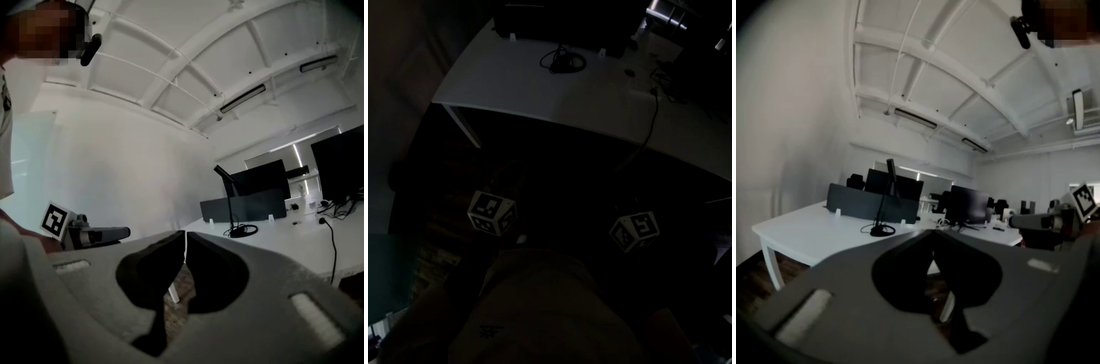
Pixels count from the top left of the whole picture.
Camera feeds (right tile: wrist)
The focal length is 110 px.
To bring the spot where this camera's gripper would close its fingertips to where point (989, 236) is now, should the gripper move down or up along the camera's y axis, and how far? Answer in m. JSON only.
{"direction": "down", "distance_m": 0.526}

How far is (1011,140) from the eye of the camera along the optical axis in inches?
125.02

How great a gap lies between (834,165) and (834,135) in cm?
77.9

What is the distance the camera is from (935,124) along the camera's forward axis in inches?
107.38

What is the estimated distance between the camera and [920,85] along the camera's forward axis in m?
2.13

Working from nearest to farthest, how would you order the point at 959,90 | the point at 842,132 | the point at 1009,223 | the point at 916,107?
1. the point at 1009,223
2. the point at 959,90
3. the point at 842,132
4. the point at 916,107

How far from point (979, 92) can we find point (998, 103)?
0.63 meters

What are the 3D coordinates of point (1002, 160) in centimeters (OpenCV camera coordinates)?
(356.9, -89.5, 372.2)

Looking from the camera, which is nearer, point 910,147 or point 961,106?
point 961,106

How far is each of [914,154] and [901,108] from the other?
1.72 meters

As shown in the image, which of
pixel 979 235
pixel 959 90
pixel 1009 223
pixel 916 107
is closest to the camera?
pixel 1009 223

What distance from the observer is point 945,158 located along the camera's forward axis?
4.56m

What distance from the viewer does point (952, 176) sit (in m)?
4.79

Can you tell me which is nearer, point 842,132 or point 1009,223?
point 1009,223

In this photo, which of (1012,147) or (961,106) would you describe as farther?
(1012,147)

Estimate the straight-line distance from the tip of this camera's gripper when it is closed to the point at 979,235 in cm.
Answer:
114.6

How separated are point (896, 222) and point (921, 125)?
3.72 meters

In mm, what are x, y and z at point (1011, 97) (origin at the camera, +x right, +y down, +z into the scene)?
(2240, -2120, 1614)

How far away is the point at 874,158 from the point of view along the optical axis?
3.71m

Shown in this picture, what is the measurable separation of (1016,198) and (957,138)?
329.8 cm

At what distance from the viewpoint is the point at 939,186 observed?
15.042ft

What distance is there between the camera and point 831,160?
87.63 inches

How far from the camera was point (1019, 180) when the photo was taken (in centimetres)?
294.0

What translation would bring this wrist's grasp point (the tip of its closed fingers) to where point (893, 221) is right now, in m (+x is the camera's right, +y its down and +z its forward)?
(-0.257, 0.322, 0.876)

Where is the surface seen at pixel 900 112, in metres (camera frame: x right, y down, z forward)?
(-0.470, -1.736, 2.423)

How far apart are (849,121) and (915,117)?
1.93 m

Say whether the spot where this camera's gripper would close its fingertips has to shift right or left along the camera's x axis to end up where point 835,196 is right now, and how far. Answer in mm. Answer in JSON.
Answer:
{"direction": "left", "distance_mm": 745}
